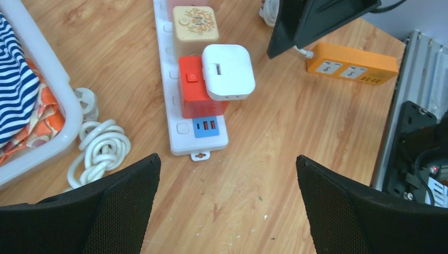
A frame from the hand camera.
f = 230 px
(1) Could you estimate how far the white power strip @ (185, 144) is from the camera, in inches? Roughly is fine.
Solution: I'd say 12 inches.
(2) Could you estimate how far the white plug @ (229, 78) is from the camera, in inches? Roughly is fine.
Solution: I'd say 10 inches.
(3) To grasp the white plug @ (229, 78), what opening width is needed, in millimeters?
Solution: Somewhere near 58 millimeters.
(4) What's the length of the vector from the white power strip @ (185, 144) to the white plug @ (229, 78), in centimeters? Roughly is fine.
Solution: Around 11 centimeters, point to point.
